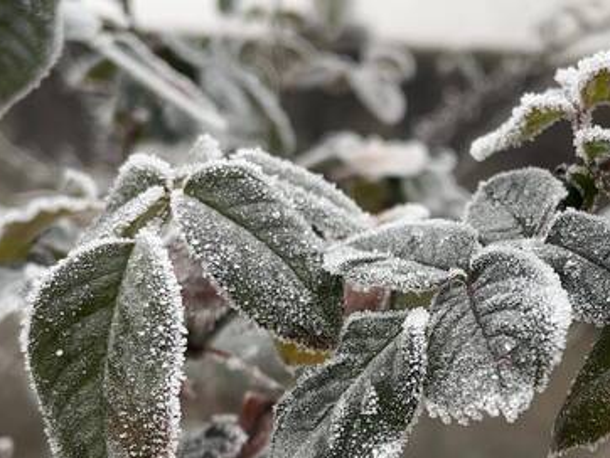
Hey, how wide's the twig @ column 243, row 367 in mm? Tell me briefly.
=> I'd estimate 2 mm.
